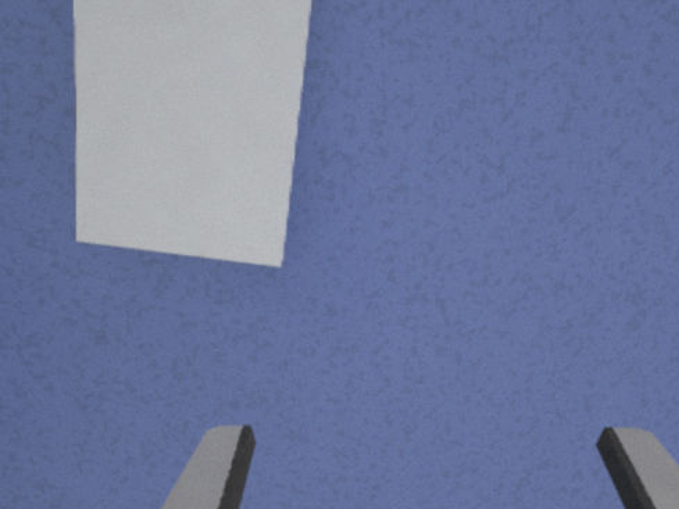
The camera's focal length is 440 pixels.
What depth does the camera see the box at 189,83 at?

18.0 cm

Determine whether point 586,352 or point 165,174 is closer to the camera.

point 165,174

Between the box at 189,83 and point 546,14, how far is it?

16.0 cm

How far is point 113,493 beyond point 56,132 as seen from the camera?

3.3 cm

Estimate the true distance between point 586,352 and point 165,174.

23.6 cm

